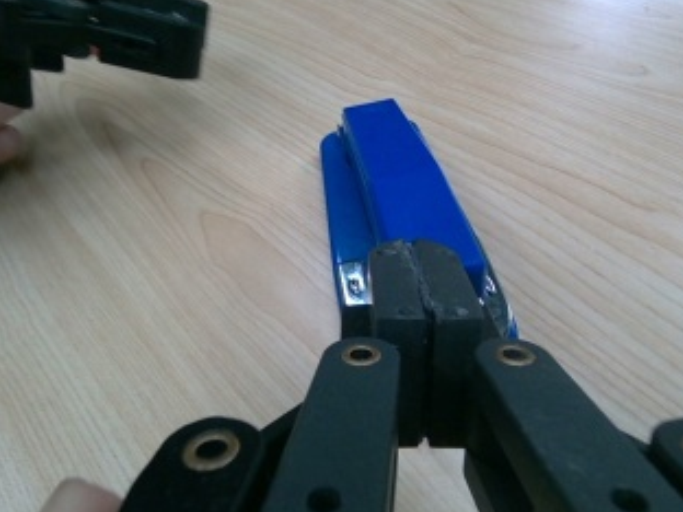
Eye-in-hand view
**How far away does the spot at [44, 458] sit from the point where this was shot?**
162 mm.

**Please report the distance between the lens and the spot at [108, 379].**
176 mm.

**Please estimate how far the spot at [631, 252] lies from the spot at [27, 309].**
244 mm.

**The spot at [206, 130] is how far from the spot at [108, 379]?**
144 mm.

**Give me the depth of the spot at [528, 281].**
176 mm.

**Say which is nearer to the lens: the spot at [9, 440] or the spot at [206, 130].**
The spot at [9, 440].

**Given the spot at [27, 309] and the spot at [631, 252], return the one farther from the camera.**
The spot at [27, 309].

**Compute the norm of the vector from the spot at [9, 440] to the spot at [528, 281].**
191 mm.

